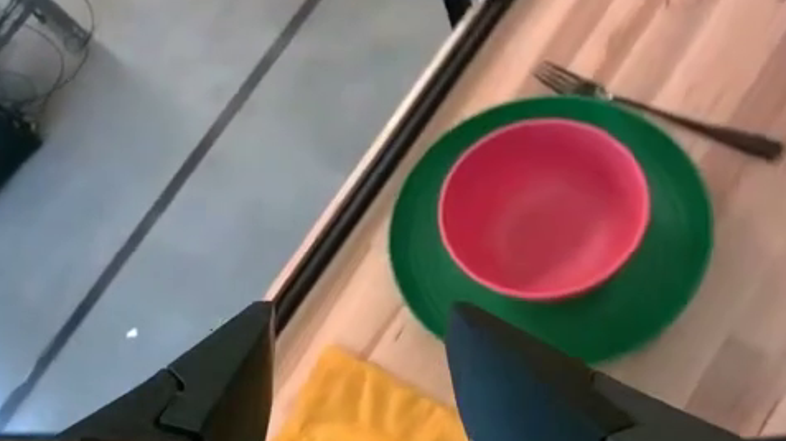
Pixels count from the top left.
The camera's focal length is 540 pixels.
The gripper should point straight at the napkin @ (371, 428). How far must it move in each in-plane direction? Report lengths in mm. Number only. Use signs: + is left and down. [-30, 249]
gripper has to go right for the plate @ (674, 292)? yes
remaining TCP advance to the plate @ (674, 292)? Report lengths in mm. Number only. 252
The napkin @ (371, 428): still ahead of the fingertips after they advance 600 mm in the direction they face? no
